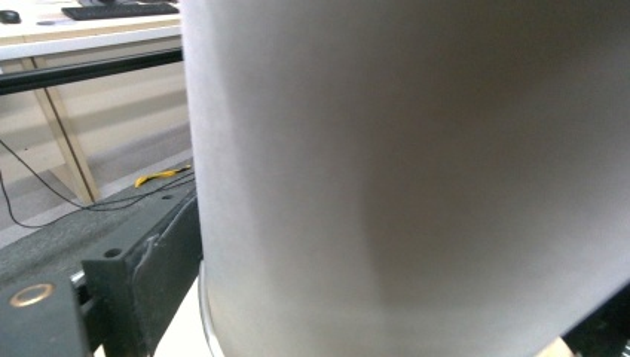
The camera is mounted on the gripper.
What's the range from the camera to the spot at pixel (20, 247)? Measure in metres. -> About 1.293 m.
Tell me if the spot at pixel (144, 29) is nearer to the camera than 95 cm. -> nope
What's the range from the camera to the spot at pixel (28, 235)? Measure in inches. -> Somewhere near 52.6 in.
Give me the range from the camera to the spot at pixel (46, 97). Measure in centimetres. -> The depth is 119.1 cm.
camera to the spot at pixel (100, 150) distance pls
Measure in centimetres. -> The camera is 150.4 cm from the spot at pixel (100, 150).
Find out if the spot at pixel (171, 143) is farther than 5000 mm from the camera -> nope
